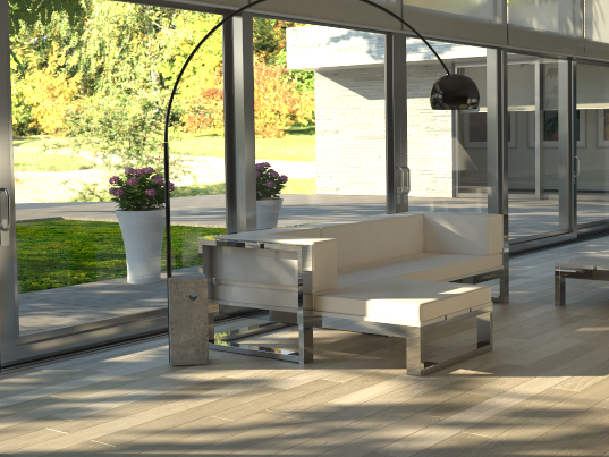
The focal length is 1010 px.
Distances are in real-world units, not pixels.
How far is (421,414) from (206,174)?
2837 mm

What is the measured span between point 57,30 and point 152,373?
2.02 meters

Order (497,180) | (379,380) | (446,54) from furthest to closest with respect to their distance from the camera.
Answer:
(497,180) → (446,54) → (379,380)

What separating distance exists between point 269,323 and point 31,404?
200cm

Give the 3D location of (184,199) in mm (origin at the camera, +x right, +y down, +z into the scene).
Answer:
(-778, -193, 6572)

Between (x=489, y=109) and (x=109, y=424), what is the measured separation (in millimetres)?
6122

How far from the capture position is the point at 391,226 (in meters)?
7.02

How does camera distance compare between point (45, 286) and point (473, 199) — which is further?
point (473, 199)

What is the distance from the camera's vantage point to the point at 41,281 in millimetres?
5737

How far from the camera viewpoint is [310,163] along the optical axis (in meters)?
7.44

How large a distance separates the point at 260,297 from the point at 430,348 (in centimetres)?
102

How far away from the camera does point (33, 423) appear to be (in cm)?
445

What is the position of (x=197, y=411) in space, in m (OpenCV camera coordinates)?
(-0.48, 0.82, 4.58)

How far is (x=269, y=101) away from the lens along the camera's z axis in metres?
7.05

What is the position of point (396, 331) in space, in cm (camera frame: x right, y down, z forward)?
(47, 53, 517)

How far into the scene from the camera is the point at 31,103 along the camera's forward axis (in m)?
5.62

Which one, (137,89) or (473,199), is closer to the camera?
(137,89)

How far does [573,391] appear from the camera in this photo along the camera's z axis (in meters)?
4.74

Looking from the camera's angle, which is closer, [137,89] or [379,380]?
[379,380]

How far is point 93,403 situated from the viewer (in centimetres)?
477

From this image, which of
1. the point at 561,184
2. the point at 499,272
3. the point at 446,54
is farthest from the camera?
the point at 561,184

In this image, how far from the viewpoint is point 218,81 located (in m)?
6.77

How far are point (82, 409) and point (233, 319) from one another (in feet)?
7.43
